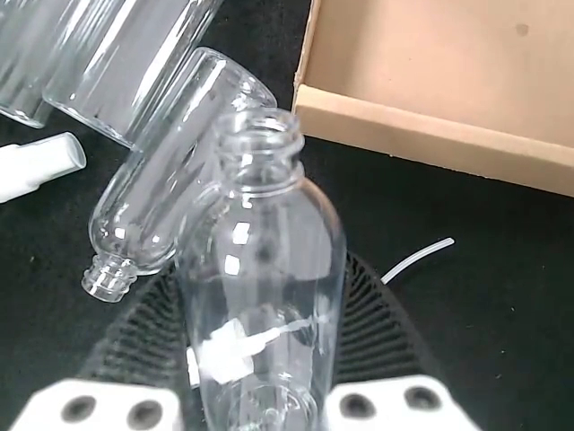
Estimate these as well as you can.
Estimate the real-world distance between pixel x=540, y=247 and pixel x=77, y=70. Answer in centimeters. No need to be exact. Say it as you would aloud. Twenty-four centimetres
Estimate the real-world distance between pixel x=212, y=282 and pixel x=500, y=276. Answer in centimeters. No need to be exact. Say it as you would aloud. Sixteen centimetres
Estimate the real-world distance between pixel x=449, y=223 and pixel x=152, y=345. Answer in centimeters. No need to be exact. Say it as you would aloud. Sixteen centimetres
whats closer to the camera pixel x=152, y=345 or pixel x=77, y=70 Pixel x=152, y=345
I want to know how far pixel x=166, y=38 is from the camera. Answer in centimeters. No need to be exact. Say it as you would aloud. Nineteen centimetres
Let me know the depth of pixel x=500, y=276. Answer in centimeters. No need to be exact. Say it as you would aloud. Twenty centimetres
how far away is pixel x=449, y=223 from the camera in this shot
Answer in centimeters. No need to be exact. Say it as you would aloud. Twenty centimetres
Which is farther away in this picture, pixel x=212, y=282 or pixel x=540, y=247? Pixel x=540, y=247
